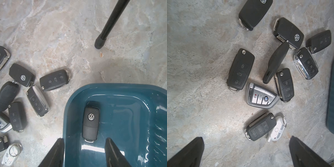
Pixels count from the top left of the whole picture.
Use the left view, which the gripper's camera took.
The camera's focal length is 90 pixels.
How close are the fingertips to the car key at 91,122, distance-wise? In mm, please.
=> The fingertips are 94 mm from the car key at 91,122.
